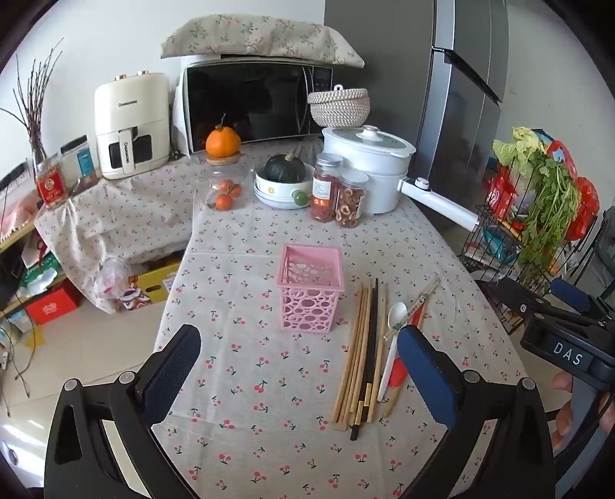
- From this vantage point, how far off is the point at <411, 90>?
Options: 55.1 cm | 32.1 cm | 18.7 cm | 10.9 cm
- 55.1 cm
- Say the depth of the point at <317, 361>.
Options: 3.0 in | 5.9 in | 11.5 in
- 11.5 in
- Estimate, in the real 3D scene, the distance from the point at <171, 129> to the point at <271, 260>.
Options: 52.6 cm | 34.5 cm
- 52.6 cm
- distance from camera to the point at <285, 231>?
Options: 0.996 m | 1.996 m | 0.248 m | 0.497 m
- 0.497 m
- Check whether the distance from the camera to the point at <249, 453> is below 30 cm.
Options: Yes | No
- Yes
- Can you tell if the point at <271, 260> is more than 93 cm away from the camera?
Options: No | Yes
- No
